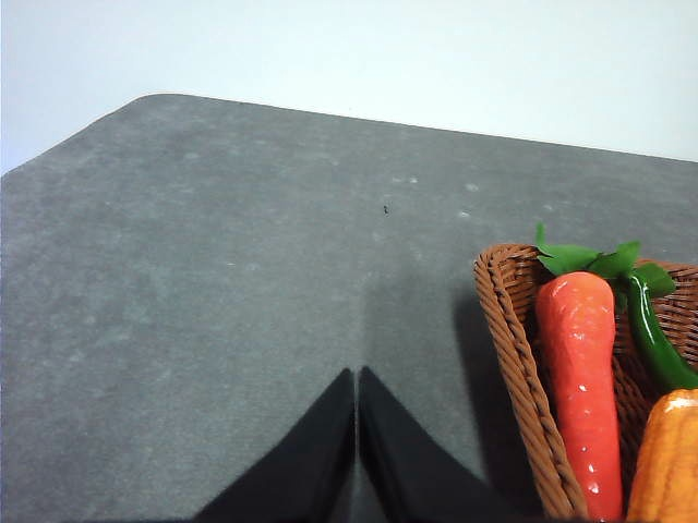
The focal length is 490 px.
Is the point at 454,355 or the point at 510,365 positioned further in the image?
the point at 454,355

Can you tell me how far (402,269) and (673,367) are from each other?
7.63 inches

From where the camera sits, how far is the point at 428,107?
710 mm

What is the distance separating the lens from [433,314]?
13.93 inches

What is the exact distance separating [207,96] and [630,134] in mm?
611

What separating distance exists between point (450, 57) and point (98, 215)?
1.601 feet

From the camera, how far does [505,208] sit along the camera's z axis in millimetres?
520

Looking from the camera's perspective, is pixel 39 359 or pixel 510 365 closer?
pixel 510 365

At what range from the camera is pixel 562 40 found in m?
0.655

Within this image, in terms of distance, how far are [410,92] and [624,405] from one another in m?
0.533

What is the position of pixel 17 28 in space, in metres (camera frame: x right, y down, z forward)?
(-0.475, -0.320, 0.678)

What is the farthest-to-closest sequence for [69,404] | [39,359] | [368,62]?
1. [368,62]
2. [39,359]
3. [69,404]

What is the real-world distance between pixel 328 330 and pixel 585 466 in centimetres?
16.7

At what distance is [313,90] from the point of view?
0.704 m

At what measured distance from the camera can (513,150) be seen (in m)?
0.688

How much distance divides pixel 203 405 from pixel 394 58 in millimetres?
557

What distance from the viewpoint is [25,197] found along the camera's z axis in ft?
1.371

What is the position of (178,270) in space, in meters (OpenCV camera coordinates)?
(-0.134, 0.007, 0.360)

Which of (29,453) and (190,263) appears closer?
(29,453)

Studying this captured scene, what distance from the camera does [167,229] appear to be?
405mm

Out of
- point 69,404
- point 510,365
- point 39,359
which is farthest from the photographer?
point 39,359

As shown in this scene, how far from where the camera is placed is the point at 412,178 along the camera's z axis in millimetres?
562

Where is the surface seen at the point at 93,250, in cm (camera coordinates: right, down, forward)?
(-19.9, -0.8, 36.8)
